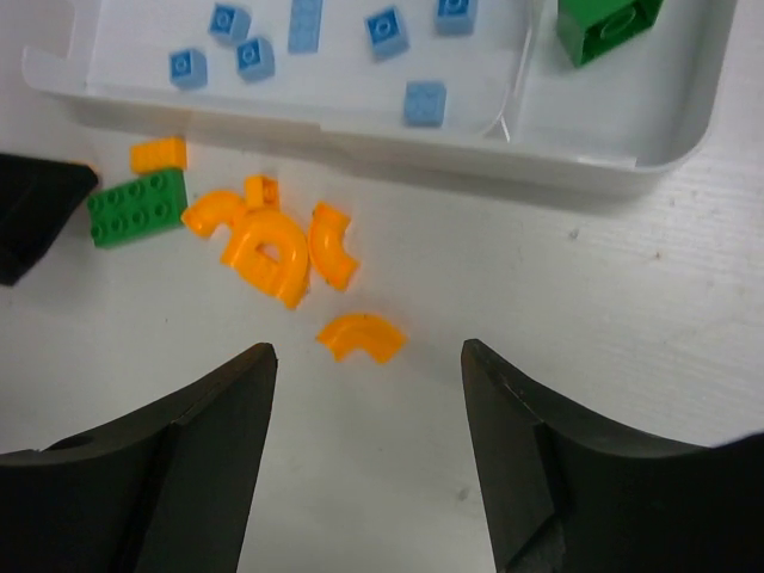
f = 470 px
Were the green plastic brick at (141, 208) dragged directly away from the gripper, would it drift left or right in this view?
left
Suppose the image is cut down the middle and the two halves trade places. Would the part of the tray at (605, 125) then sit in the right-hand half?
no
Would pushing the orange curved lego at (349, 333) to the left, as seen from the camera, move it toward the green plastic brick at (141, 208)?
yes
